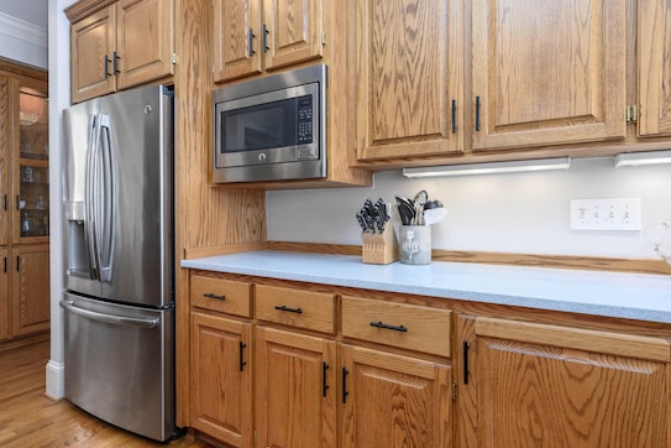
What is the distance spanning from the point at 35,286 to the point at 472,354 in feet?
11.6

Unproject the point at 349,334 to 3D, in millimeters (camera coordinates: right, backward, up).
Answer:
(45, -1410, -389)

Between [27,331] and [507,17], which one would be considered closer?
[507,17]

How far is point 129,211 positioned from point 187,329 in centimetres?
64

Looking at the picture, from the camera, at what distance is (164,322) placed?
6.00 feet

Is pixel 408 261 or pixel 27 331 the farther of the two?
pixel 27 331

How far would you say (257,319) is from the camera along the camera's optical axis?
162 centimetres

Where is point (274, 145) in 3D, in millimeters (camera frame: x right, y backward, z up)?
(-274, -1767, 352)

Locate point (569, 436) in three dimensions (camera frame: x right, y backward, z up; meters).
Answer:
(0.62, -1.10, -0.56)

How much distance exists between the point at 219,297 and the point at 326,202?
2.52ft

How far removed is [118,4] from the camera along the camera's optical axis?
204 cm

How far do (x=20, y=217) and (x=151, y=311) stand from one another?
7.22 ft

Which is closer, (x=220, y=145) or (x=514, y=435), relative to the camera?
(x=514, y=435)

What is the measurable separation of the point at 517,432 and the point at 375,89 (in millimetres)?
1300

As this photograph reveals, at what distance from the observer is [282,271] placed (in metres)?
1.55

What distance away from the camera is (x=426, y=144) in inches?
61.8

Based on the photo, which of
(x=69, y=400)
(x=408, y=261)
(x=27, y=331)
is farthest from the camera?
(x=27, y=331)

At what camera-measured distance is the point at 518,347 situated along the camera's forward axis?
1.16 metres

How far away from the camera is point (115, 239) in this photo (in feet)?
6.36

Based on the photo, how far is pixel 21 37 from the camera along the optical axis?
9.80ft

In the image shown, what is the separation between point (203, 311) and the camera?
5.91 ft

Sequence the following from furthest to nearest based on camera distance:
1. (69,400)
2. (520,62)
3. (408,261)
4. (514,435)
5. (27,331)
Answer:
(27,331)
(69,400)
(408,261)
(520,62)
(514,435)

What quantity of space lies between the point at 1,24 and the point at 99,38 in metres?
1.46
